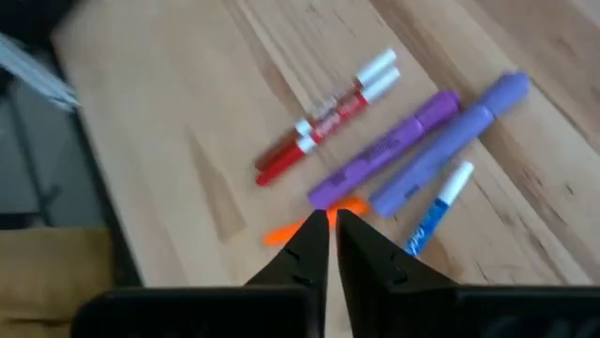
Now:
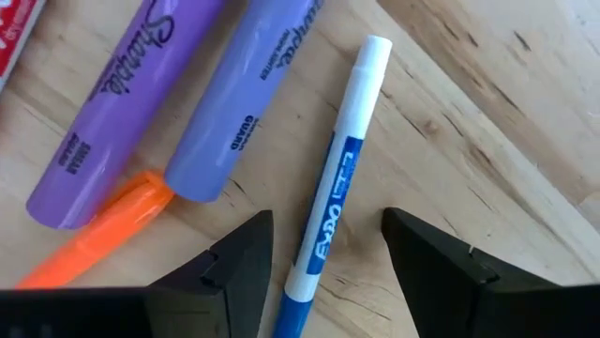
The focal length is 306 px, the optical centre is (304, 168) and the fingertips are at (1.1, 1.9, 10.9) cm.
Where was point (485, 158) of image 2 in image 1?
[540, 245]
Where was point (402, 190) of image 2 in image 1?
[485, 245]
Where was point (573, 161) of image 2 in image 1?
out of view
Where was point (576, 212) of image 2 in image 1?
out of view
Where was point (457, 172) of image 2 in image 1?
[518, 245]
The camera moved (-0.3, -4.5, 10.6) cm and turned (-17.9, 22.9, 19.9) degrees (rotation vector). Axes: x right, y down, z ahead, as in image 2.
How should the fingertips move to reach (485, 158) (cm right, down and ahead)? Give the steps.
Match in image 1: (540, 245)
Lens distortion: small
Without the rotation = (540, 245) rotated by (17.9, -22.9, -19.9) degrees = (381, 93)
Parallax in x = 381 − 485 = -104 px
Pixels from centre = 381 − 304 = 77 px
Depth = (focal length × move right − pixels from centre × move ahead) / parallax = (306 × (-0.3) − 77 × 10.6) / (-104) = (-91.8 − 816.2) / (-104) = -908 / (-104) = 8.7 cm
Right of the camera = (x − centre x) × depth / focal length = (485 − 304) × 8.7 / 306 = 5.1 cm
Down from the camera = (y − centre y) × depth / focal length = (158 − 168) × 8.7 / 306 = -0.3 cm
From the fingertips = (right, down, depth) − fingertips = (5.1, -0.3, 8.7) − (1.1, 1.9, 10.9) = (4.0, -2.2, -2.2) cm
Would closing now pinch that exact spot? no
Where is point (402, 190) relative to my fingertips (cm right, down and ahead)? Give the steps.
Match in image 1: (485, 245)
Lens distortion: small
Without the rotation = (485, 245) rotated by (17.9, -22.9, -19.9) degrees = (344, 107)
Parallax in y = 107 − 190 = -83 px
Pixels from centre = 107 − 168 = -61 px
Depth = (focal length × move down − pixels from centre × move ahead) / parallax = (306 × (-4.5) − (-61) × 10.6) / (-83) = (-1377 − (-646.6)) / (-83) = -730.4 / (-83) = 8.8 cm
Right of the camera = (x − centre x) × depth / focal length = (402 − 304) × 8.8 / 306 = 2.8 cm
Down from the camera = (y − centre y) × depth / focal length = (190 − 168) × 8.8 / 306 = 0.6 cm
From the fingertips = (right, down, depth) − fingertips = (2.8, 0.6, 8.8) − (1.1, 1.9, 10.9) = (1.7, -1.3, -2.1) cm
Would closing now pinch that exact spot? no
